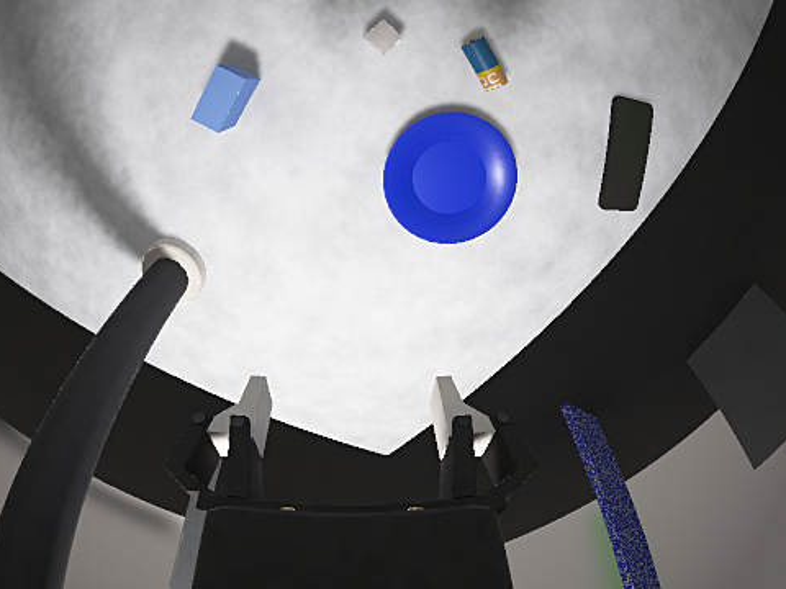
**How much do the fingers need to go left or right to get in line with the plate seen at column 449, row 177?**
Right 4.0 inches.

**The block seen at column 382, row 36 on the left side of the tool? Write 1 for yes and 0 for no.**
0

**Which side would I find the phone on relative to my fingers, left or right?**
Right.

**Ignoring left-right and up-down, how far ahead of the fingers along the approach axis is the phone?**
9.8 inches.

**How far forward of the tool tip is the block seen at column 382, row 36, along the tool axis?**
9.3 inches.

